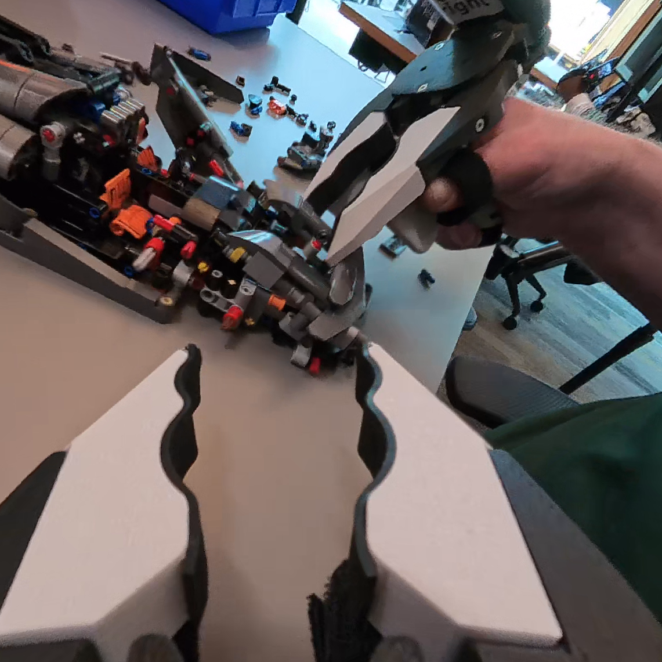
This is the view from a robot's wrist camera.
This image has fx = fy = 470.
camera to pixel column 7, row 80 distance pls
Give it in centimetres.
I'd say 20 centimetres.
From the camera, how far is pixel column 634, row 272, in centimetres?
I'd say 35 centimetres.
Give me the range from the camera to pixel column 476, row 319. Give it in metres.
Maybe 2.13 metres.
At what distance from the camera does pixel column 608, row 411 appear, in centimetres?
Roughly 30 centimetres.
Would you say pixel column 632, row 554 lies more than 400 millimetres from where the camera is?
Nope
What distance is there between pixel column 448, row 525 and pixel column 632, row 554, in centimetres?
roughly 17 centimetres
